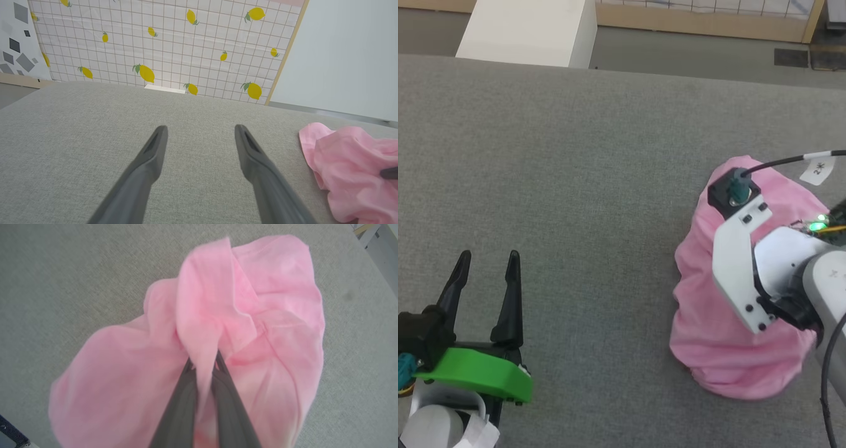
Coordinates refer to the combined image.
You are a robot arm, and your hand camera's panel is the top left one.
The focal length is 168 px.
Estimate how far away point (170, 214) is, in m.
0.168
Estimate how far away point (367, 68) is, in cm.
90.8
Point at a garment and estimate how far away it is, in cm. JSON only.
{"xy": [347, 173], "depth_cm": 18.4}
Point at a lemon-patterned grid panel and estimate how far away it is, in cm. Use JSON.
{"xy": [167, 41], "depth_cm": 78.4}
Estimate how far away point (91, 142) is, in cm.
23.2
